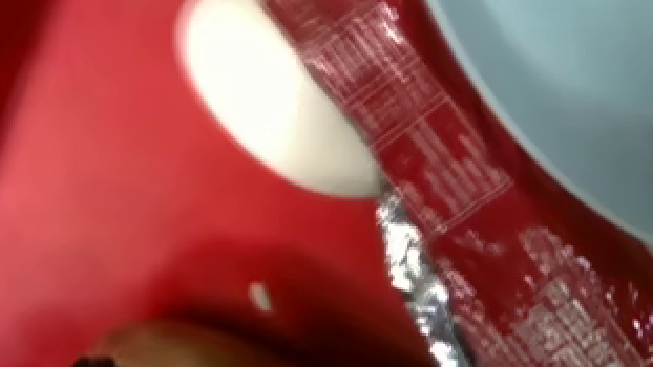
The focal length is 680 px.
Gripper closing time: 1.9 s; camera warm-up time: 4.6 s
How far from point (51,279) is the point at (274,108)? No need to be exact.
6 cm

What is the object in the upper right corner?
A pale blue-grey rounded object, possibly a plate

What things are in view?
There is a shiny printed wrapper with a silvery edge, a smooth white rounded object, a pale blue-grey rounded object and a blurry brownish thing on a red surface.

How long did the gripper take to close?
The gripper took 1.9 s to close.

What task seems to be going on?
Possibly picking up or clearing a wrapper

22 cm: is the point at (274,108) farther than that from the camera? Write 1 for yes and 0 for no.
0

